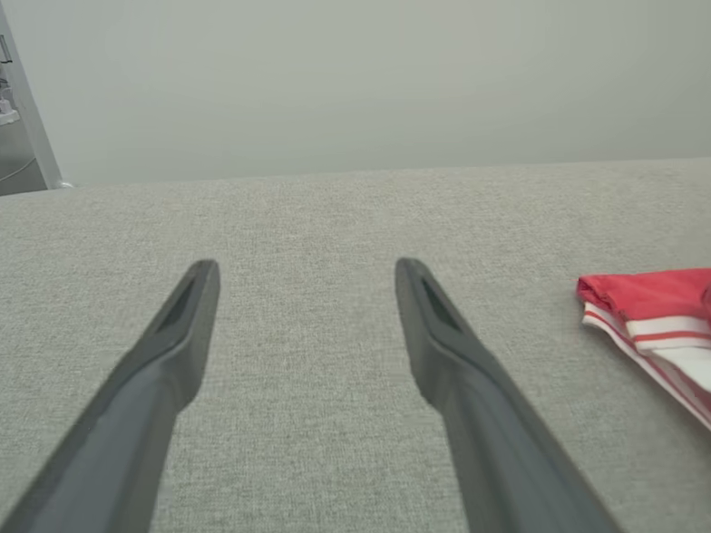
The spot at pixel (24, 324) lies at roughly nine inches from the camera.
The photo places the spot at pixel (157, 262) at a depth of eleven inches.
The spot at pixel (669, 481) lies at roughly eight inches from the camera.
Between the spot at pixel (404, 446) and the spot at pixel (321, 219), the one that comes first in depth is the spot at pixel (404, 446).
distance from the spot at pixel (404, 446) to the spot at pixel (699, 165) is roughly eighteen inches
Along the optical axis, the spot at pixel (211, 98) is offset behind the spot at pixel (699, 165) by four inches.
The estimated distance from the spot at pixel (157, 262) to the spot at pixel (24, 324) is three inches.
